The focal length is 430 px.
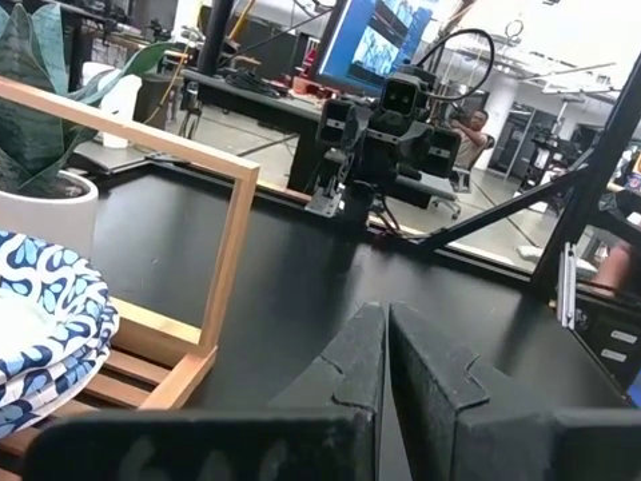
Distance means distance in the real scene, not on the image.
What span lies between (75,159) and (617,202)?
2.999 feet

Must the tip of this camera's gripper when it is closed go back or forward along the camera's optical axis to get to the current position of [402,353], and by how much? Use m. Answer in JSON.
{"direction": "back", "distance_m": 0.023}

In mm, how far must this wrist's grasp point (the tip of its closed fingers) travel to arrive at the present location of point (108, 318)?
234

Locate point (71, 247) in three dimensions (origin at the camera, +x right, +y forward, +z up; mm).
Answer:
(-229, 412, -7)

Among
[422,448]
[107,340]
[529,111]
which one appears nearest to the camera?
[422,448]

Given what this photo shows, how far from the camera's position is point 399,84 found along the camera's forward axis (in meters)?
0.563

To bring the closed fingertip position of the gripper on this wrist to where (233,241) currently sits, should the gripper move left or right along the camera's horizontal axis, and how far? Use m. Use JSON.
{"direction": "left", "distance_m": 0.077}

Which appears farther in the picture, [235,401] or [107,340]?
[235,401]

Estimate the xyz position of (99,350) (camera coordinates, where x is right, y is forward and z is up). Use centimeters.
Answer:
(-12.9, 25.9, -6.5)

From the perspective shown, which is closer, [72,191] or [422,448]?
[422,448]

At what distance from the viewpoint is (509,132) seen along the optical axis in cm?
380.0

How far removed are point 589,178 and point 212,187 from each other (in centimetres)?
64.9

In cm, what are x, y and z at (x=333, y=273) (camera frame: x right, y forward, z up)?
(1.8, 59.0, -4.4)

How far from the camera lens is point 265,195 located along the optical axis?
2.687 ft

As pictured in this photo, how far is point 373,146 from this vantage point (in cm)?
58.3

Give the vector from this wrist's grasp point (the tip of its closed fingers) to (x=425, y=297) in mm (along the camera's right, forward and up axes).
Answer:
(132, 494, -60)

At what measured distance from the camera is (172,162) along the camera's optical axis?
819mm

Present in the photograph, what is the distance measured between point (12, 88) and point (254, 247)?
33.7 cm

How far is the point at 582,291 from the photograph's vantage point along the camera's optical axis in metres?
0.771

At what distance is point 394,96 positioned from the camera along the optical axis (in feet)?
1.875

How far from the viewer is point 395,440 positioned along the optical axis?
0.342 meters

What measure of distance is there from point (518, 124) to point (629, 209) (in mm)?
3375

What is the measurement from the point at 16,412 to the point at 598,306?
0.840 metres

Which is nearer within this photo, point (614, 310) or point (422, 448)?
point (422, 448)

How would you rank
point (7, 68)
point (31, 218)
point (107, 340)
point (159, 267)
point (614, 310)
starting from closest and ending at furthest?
point (107, 340) → point (7, 68) → point (31, 218) → point (159, 267) → point (614, 310)

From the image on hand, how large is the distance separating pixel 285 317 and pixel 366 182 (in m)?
0.353

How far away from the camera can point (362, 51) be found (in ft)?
3.499
